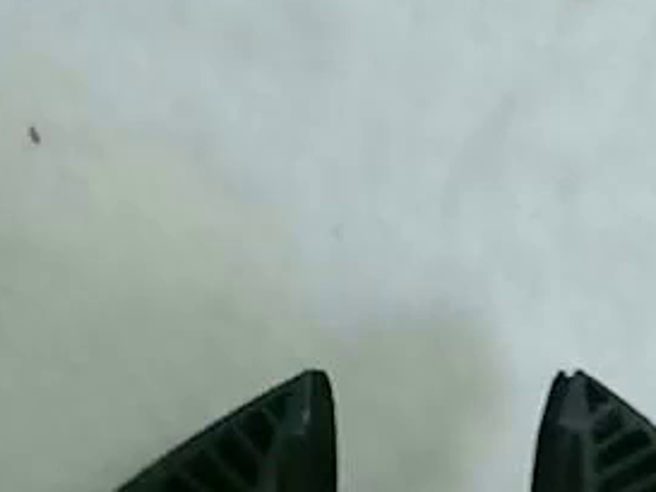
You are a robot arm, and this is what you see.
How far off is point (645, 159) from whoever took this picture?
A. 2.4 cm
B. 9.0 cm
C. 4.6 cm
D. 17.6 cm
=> D
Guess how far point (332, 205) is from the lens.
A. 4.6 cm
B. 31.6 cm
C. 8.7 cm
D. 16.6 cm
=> D
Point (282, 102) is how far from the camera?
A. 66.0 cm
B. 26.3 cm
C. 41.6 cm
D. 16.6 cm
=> D
